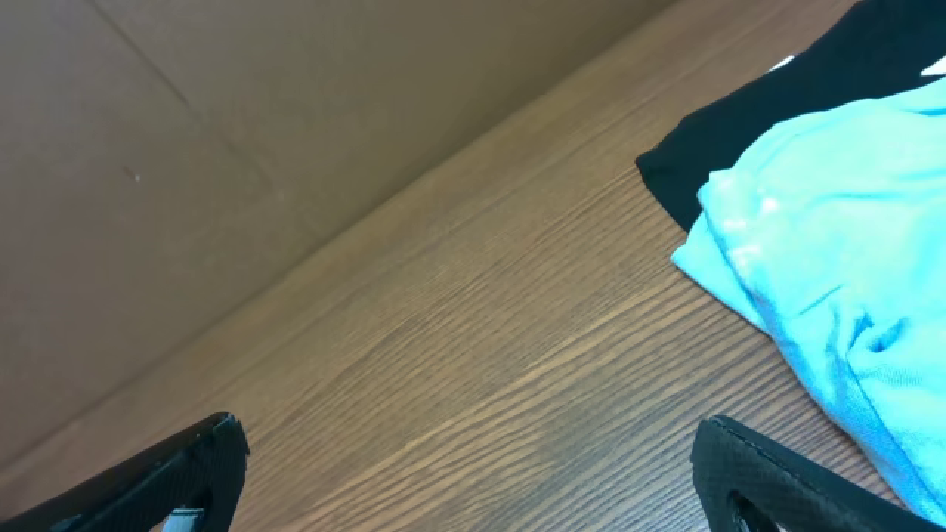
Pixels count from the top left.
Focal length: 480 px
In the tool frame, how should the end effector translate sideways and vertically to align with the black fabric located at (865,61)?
0.283 m right, then 0.062 m up
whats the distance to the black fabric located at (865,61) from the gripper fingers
0.418 m
